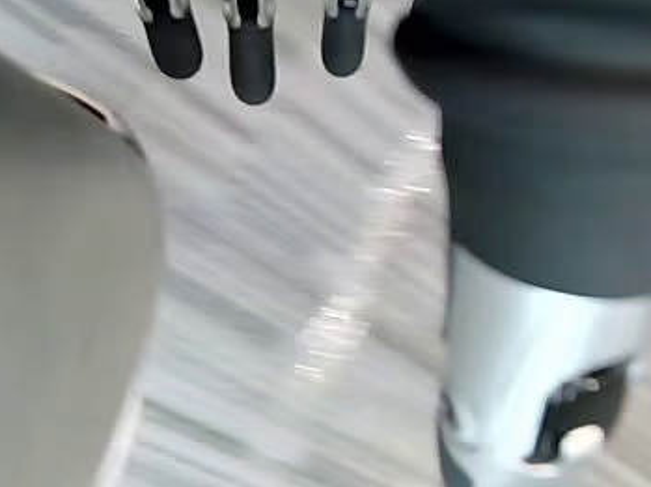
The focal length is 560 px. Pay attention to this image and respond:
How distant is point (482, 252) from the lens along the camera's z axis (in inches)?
3.17

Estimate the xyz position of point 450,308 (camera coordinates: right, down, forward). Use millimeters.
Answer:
(21, 10, 96)

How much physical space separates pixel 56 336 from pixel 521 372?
10.1cm

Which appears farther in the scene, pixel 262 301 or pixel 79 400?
pixel 262 301

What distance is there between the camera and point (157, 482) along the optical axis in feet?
1.810

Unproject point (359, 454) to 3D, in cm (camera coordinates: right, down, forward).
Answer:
(3.7, 23.4, 67.0)

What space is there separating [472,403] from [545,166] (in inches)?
1.75

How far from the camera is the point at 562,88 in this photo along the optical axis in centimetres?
5.9

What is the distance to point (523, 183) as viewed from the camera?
0.069 m

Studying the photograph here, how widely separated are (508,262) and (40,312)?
3.95 inches

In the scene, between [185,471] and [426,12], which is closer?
[426,12]

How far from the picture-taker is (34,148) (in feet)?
0.398

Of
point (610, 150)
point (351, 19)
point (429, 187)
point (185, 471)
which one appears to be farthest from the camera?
point (429, 187)

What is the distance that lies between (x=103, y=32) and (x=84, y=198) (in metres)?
0.451

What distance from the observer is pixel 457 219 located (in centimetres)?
8.3

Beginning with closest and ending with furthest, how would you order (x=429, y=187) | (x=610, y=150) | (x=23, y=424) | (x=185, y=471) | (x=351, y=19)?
(x=610, y=150)
(x=23, y=424)
(x=351, y=19)
(x=185, y=471)
(x=429, y=187)

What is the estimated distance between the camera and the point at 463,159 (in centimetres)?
7.3

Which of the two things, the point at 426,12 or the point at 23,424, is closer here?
the point at 426,12

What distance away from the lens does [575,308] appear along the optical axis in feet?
0.252

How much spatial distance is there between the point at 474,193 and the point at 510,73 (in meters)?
0.019

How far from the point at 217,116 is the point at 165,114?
55 millimetres

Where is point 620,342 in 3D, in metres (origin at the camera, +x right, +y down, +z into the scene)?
(0.039, 0.013, 0.078)

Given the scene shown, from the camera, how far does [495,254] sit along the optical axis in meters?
0.079
